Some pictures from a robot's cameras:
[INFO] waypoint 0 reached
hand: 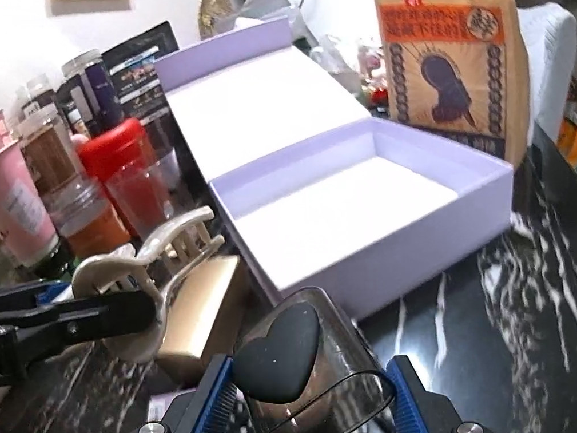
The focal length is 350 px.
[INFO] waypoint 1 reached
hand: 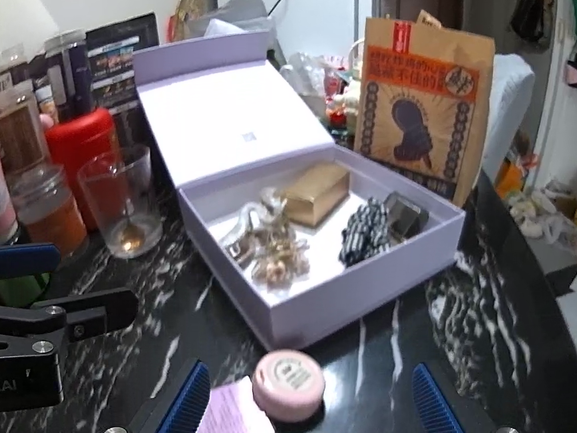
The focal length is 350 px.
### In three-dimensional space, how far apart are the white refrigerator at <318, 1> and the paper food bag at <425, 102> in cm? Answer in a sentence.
In the real scene, the white refrigerator at <318, 1> and the paper food bag at <425, 102> are separated by 82.4 centimeters, point to point.

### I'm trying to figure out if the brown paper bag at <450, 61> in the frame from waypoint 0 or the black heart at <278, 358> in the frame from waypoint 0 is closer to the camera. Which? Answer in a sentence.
Of the brown paper bag at <450, 61> in the frame from waypoint 0 and the black heart at <278, 358> in the frame from waypoint 0, the camera is closer to the black heart.

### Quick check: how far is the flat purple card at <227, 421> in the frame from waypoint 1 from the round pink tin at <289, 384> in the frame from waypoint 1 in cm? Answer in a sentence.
The estimated distance from the round pink tin at <289, 384> in the frame from waypoint 1 to the flat purple card at <227, 421> in the frame from waypoint 1 is 4.8 centimeters.

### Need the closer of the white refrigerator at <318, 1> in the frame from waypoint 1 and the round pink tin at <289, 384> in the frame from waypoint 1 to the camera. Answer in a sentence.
Of the round pink tin at <289, 384> in the frame from waypoint 1 and the white refrigerator at <318, 1> in the frame from waypoint 1, the one nearer the lens is the round pink tin.

